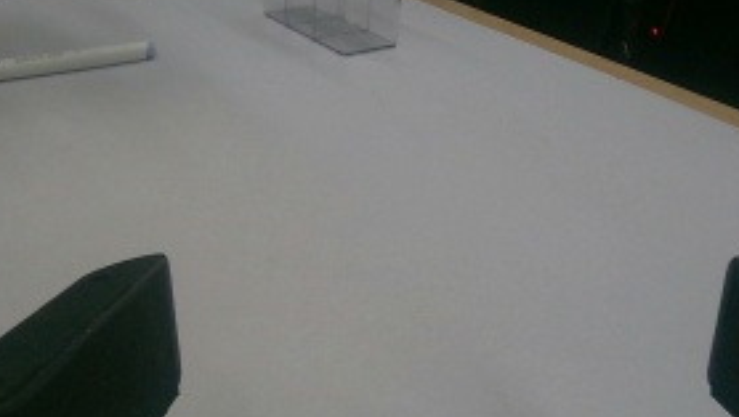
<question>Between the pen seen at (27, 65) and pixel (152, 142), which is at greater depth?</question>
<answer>The pen seen at (27, 65) is further away.</answer>
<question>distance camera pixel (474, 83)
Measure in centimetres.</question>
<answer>About 45.1cm.</answer>
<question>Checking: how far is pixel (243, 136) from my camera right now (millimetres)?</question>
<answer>Around 343mm.</answer>
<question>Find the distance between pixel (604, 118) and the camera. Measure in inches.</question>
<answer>Estimated at 16.4in.</answer>
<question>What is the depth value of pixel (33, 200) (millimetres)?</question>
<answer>That's 271mm.</answer>
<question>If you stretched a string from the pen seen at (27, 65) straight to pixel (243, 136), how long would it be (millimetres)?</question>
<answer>Just about 163mm.</answer>
